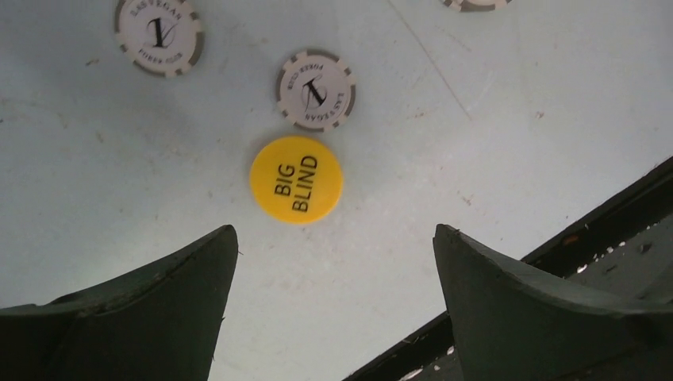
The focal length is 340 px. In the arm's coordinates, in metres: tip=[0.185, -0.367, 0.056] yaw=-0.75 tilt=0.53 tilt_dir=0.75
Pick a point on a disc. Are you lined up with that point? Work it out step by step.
Disc: pixel (296, 179)
Spot straight below the gripper: (332, 198)
Offset right in the picture ~ -0.020 m
Offset up in the picture ~ 0.011 m
Picture right, in the arm's axes = (cos(yaw), sin(yaw)) = (cos(-0.75), sin(-0.75)) = (0.732, -0.682)
Picture up, in the arm's axes = (-sin(yaw), cos(yaw)) = (0.682, 0.732)
Move = offset right * picture right + offset up * picture up = -0.020 * (0.732, -0.682) + 0.011 * (0.682, 0.732) = (-0.007, 0.022) m
Target = tip + move = (0.185, -0.367) + (-0.007, 0.022) = (0.178, -0.345) m
Length of the move = sqrt((-0.007)**2 + 0.022**2) = 0.023 m
Lined up (within 0.02 m)? 0.023 >= 0.02, so no
